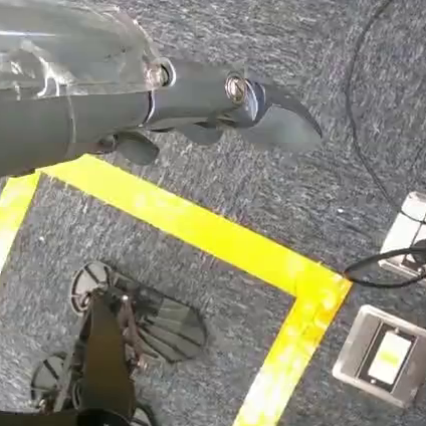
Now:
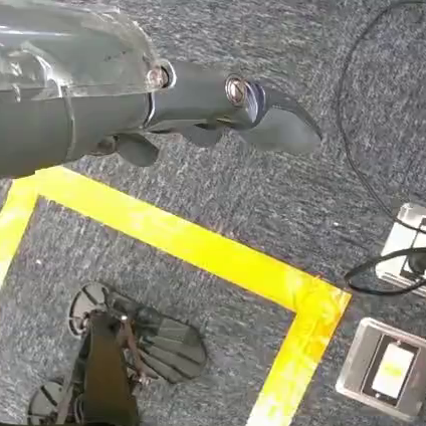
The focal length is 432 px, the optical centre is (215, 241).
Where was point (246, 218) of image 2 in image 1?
[250, 201]
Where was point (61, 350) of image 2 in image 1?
[64, 325]
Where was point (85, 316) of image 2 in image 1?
[87, 295]
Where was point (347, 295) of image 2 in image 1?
[348, 283]
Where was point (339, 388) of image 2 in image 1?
[335, 372]
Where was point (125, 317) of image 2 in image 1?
[126, 297]
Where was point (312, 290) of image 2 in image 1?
[314, 276]
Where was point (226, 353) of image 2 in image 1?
[225, 334]
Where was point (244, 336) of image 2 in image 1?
[244, 318]
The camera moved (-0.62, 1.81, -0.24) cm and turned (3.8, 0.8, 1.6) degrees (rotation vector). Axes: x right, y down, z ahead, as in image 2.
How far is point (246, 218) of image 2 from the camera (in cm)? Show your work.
In image 1: (250, 201)
Lens distortion: small
With the camera's turn undone = (250, 201) rotated by (-3.8, -0.8, -1.6) degrees = (243, 229)
Shift in y = 229 - 218 = 11 px
Pixels from centre = 229 - 241 = -12 px
Depth = (focal length * move down - pixels from centre * move ahead) / shift = (432 * 1.81 - (-12) * (-0.24)) / 11 = (781.92 - 2.88) / 11 = 779.04 / 11 = 70.8 cm
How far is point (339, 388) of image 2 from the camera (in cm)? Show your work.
In image 1: (335, 372)
Lens distortion: small
With the camera's turn undone = (335, 372) rotated by (-3.8, -0.8, -1.6) degrees = (335, 400)
Shift in y = 400 - 388 = 12 px
Pixels from centre = 400 - 241 = 159 px
Depth = (focal length * move down - pixels from centre * move ahead) / shift = (432 * 1.81 - 159 * (-0.24)) / 12 = (781.92 - (-38.16)) / 12 = 820.08 / 12 = 68.3 cm
